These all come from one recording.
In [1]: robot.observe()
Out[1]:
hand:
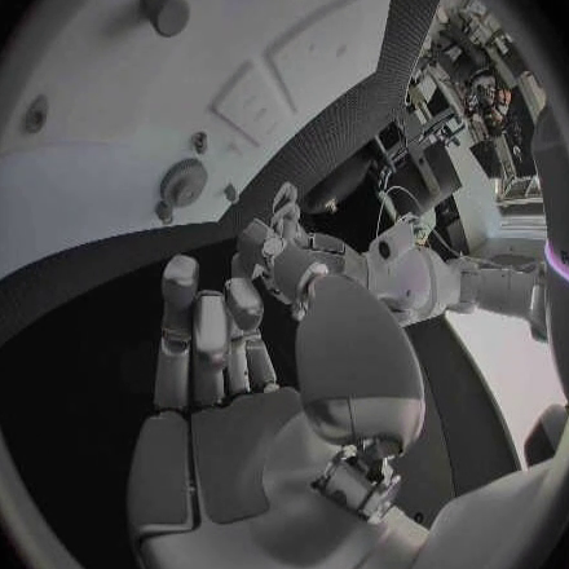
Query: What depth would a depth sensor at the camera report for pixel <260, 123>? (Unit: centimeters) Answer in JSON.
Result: {"estimate_cm": 18.2}
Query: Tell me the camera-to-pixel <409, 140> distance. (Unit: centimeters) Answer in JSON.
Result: {"estimate_cm": 81.7}
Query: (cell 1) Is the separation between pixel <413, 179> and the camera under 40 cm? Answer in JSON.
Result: {"estimate": false}
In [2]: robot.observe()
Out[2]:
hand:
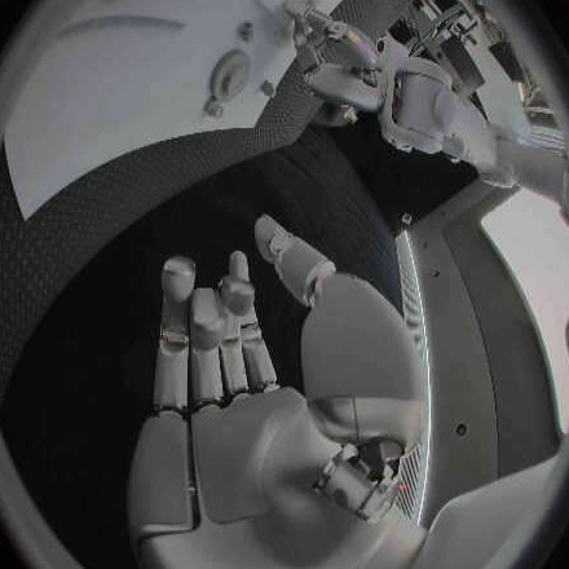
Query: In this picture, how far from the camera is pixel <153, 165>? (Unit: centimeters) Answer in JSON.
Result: {"estimate_cm": 16.9}
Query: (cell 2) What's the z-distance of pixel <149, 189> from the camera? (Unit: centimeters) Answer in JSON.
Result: {"estimate_cm": 19.2}
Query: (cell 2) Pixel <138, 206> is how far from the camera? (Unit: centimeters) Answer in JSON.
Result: {"estimate_cm": 19.1}
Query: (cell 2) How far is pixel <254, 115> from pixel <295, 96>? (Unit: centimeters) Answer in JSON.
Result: {"estimate_cm": 16.2}
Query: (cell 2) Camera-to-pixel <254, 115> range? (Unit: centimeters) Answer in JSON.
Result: {"estimate_cm": 28.6}
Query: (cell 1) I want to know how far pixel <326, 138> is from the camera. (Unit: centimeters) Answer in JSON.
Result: {"estimate_cm": 34.7}
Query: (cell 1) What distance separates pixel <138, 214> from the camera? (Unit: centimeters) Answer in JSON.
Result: {"estimate_cm": 16.1}
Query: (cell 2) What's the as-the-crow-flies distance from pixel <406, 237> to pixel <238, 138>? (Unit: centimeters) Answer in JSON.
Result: {"estimate_cm": 337.6}
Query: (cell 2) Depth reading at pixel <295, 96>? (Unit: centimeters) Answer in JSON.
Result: {"estimate_cm": 35.2}
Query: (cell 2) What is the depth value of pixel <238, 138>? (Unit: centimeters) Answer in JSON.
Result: {"estimate_cm": 31.9}
